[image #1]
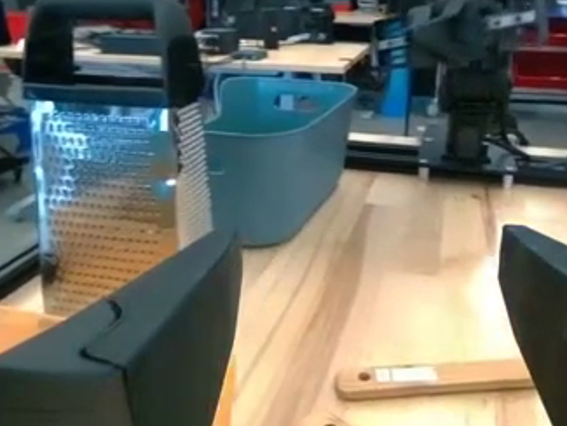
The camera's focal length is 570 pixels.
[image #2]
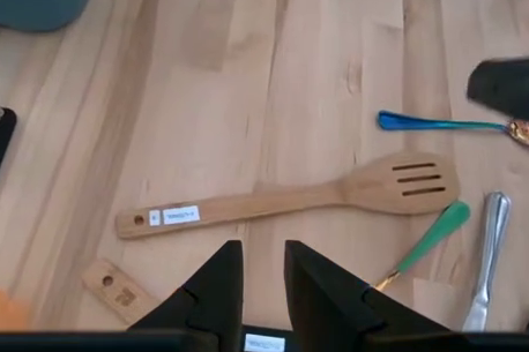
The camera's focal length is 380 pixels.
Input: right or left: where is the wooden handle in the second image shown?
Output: left
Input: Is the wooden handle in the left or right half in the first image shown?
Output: right
